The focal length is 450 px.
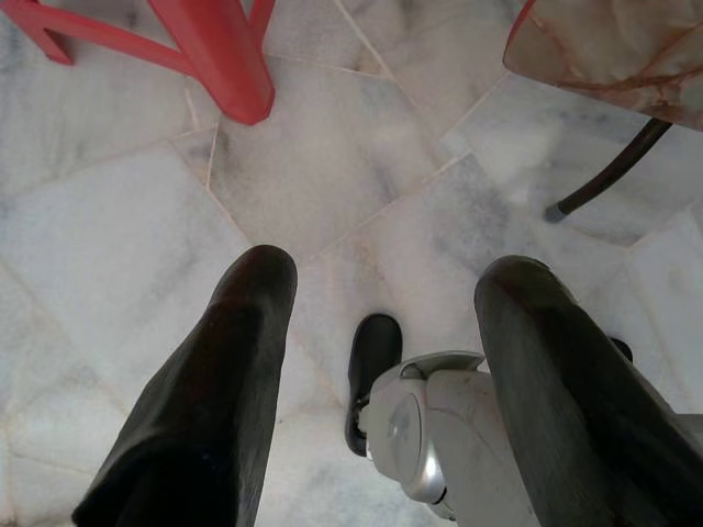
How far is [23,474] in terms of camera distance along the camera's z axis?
25.23 inches

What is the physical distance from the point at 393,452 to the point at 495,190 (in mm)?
458

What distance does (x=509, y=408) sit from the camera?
0.087 m

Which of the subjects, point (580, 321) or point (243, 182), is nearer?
point (580, 321)

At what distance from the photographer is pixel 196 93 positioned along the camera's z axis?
2.133ft

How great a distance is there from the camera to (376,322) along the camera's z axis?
24.96 inches

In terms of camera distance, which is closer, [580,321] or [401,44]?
[580,321]

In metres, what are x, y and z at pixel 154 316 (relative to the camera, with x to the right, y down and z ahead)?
(-0.291, 0.079, 0.645)

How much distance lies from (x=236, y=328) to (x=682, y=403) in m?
0.803

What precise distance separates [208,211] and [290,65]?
248mm

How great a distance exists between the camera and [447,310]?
2.141 feet

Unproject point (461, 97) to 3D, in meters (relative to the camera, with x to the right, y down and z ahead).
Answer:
(0.159, -0.246, 0.660)

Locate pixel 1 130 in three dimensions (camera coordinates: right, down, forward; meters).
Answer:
(-0.518, -0.195, 0.650)

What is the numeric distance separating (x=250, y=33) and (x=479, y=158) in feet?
1.166

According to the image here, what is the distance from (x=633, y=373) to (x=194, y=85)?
2.306 ft

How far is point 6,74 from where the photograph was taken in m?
0.651

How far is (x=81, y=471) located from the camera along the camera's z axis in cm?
64.1

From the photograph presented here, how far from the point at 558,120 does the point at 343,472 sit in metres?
0.608

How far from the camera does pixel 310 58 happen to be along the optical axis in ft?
2.158

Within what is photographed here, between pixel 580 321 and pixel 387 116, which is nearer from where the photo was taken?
pixel 580 321

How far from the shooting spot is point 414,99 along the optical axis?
659mm
